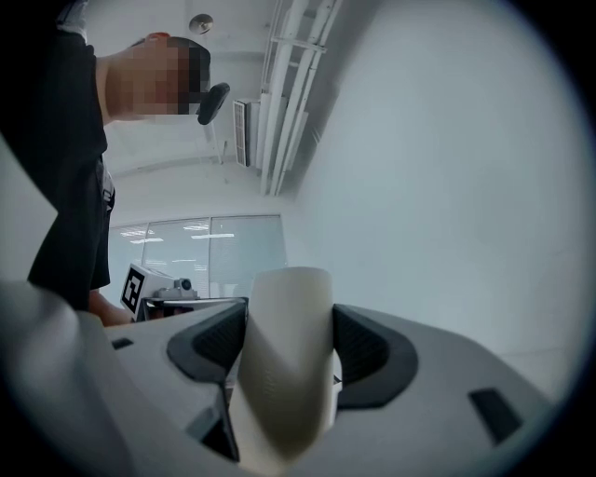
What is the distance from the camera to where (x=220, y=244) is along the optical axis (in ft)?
6.07

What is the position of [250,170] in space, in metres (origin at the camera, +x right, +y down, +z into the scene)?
(-0.871, -1.241, 2.403)

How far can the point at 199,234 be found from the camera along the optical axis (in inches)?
71.15

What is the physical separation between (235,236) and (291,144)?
4.758 ft

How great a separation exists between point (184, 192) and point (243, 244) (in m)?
1.41

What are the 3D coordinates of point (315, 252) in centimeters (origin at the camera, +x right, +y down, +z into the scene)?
(22.0, 18.2, 176.7)

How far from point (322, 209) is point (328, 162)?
49.6 cm

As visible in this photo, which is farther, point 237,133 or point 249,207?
point 249,207

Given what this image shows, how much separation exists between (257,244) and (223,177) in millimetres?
1280

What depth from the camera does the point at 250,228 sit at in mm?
2054

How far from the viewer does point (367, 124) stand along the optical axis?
2.531ft

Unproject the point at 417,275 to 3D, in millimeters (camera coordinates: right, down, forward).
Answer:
(608, 191, 576)

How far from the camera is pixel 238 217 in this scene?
2.06 meters

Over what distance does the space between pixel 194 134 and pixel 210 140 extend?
0.939ft

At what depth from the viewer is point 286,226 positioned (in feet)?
7.26

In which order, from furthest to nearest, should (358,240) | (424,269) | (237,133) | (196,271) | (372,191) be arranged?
(196,271)
(237,133)
(358,240)
(372,191)
(424,269)

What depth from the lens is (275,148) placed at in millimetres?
1634

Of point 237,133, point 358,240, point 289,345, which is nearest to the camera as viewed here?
point 289,345

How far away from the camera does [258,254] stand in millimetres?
1957

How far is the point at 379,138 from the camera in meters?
0.71

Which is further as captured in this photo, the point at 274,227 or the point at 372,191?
the point at 274,227

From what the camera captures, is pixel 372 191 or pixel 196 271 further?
pixel 196 271

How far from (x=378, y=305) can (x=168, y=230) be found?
270.1 centimetres
